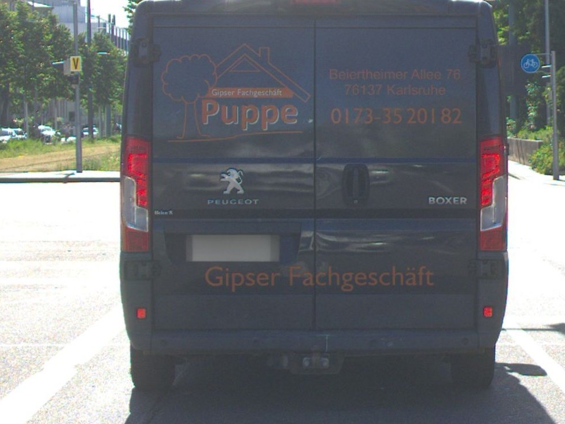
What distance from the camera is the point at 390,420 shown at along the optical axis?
399 inches

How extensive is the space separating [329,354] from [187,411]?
1035 mm

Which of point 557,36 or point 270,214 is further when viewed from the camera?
point 557,36

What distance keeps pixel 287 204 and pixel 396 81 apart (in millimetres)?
847

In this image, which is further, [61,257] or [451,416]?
[61,257]

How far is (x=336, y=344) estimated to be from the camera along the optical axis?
10113 millimetres

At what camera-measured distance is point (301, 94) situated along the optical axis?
10173 millimetres

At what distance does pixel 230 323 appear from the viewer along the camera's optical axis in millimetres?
10274

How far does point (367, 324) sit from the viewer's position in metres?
10.3

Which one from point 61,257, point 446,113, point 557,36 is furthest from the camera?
point 557,36

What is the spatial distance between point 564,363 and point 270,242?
9.33 feet

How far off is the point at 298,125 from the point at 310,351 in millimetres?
1147

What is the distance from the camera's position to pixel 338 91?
33.0 feet

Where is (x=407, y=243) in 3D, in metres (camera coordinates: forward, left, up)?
(10.19, -0.64, -0.16)

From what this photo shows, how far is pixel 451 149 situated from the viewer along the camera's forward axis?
10190mm

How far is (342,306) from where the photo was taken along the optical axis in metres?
10.3

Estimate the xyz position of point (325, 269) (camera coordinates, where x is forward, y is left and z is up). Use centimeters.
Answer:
(1021, -22, -29)

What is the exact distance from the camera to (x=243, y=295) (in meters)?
10.2

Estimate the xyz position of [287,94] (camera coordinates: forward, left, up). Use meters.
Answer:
(10.18, -0.02, 0.60)

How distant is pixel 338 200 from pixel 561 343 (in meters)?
3.77

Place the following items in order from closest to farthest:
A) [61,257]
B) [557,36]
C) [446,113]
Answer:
[446,113] < [61,257] < [557,36]

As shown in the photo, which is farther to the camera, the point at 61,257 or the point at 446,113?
the point at 61,257

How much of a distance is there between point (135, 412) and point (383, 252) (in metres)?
1.54
